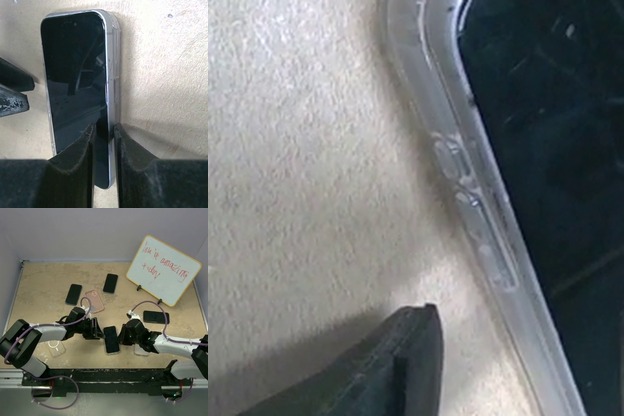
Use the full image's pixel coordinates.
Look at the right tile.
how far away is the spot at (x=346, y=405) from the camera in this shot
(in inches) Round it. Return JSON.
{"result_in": 4}

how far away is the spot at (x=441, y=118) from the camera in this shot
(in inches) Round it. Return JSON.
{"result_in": 5}

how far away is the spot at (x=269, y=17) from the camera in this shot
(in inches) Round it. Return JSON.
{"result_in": 5}

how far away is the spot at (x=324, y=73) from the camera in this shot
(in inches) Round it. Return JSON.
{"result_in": 5}

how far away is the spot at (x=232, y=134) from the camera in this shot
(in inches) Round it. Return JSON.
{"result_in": 5}

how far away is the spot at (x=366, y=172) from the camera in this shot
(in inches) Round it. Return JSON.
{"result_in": 6}

